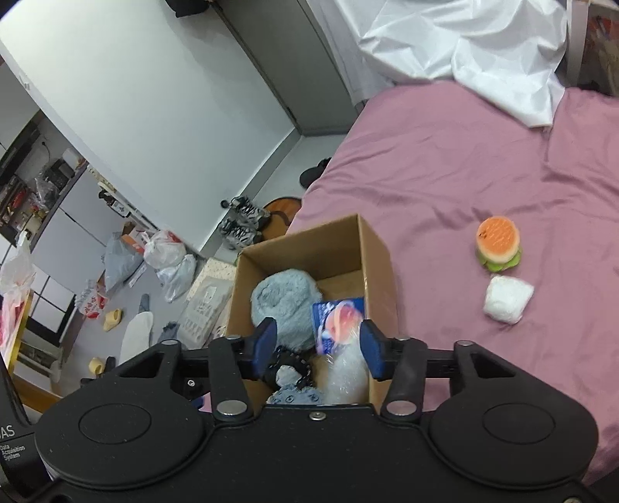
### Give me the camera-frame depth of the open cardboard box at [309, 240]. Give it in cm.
around 30.6 centimetres

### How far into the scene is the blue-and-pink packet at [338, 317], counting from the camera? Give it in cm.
around 27.4 centimetres

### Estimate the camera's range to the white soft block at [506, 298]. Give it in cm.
around 22.0 centimetres

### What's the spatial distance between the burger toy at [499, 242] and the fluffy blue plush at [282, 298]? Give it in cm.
around 22.9 centimetres

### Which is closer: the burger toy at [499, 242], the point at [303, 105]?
the burger toy at [499, 242]

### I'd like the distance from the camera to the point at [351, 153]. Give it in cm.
around 48.9 centimetres

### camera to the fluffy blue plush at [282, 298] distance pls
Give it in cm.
around 29.2 centimetres

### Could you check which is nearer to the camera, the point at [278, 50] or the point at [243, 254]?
the point at [243, 254]

